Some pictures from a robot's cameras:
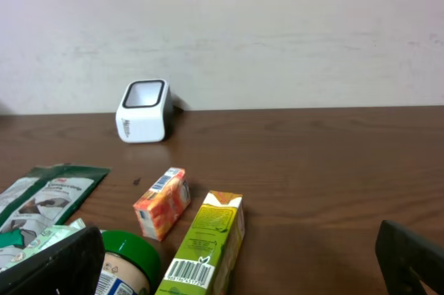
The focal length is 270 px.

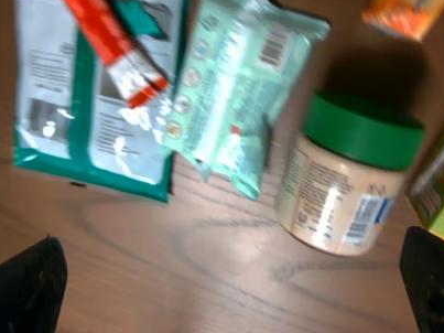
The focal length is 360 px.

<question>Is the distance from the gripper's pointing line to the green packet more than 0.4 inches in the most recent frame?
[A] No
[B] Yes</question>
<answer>[B] Yes</answer>
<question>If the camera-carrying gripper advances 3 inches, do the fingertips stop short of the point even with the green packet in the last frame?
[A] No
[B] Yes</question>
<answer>[B] Yes</answer>
